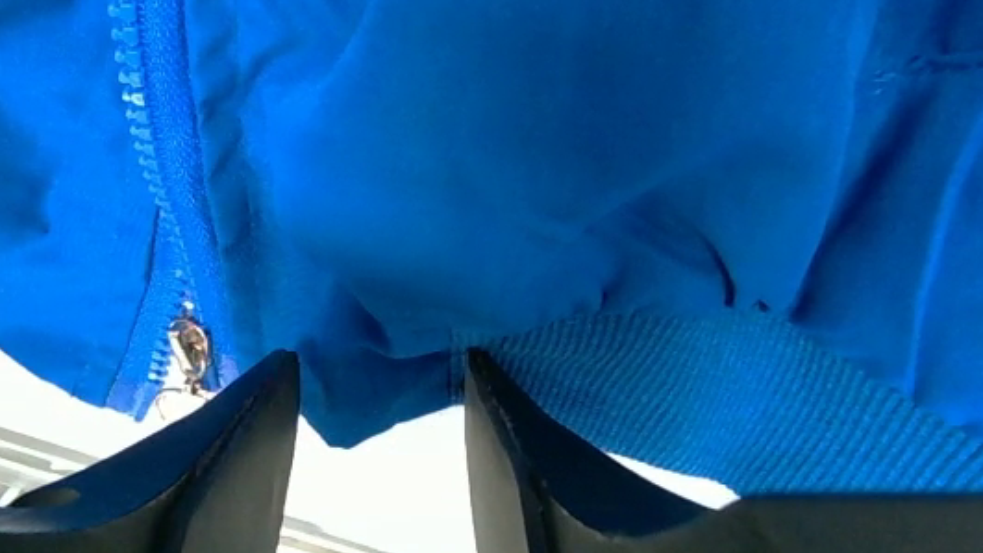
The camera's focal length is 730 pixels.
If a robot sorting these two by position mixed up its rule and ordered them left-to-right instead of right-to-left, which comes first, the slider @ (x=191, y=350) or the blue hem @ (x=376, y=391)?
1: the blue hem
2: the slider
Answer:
2
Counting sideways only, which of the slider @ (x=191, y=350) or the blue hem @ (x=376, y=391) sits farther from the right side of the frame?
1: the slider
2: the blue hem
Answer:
1
